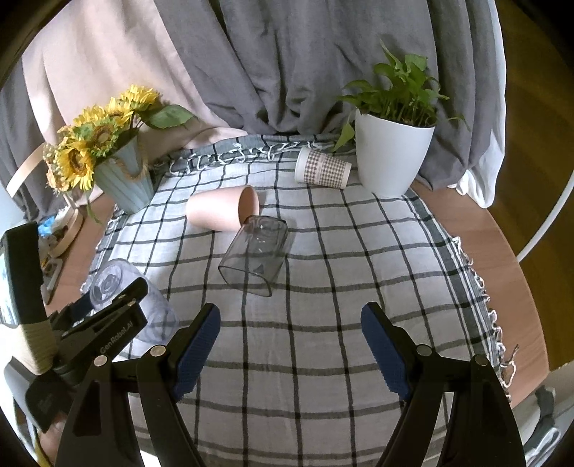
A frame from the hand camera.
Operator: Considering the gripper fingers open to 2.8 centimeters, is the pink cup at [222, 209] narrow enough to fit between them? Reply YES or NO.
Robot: NO
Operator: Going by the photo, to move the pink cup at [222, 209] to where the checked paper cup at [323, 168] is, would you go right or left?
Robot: right
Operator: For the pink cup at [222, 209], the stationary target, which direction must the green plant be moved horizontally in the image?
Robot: left
